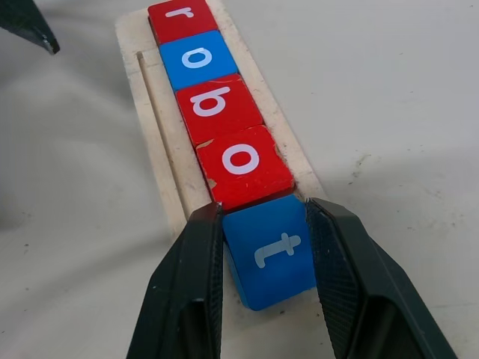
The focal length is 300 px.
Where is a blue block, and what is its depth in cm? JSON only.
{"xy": [268, 250], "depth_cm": 9.4}
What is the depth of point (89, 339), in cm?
9.9
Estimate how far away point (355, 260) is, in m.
0.065
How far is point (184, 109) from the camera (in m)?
0.126
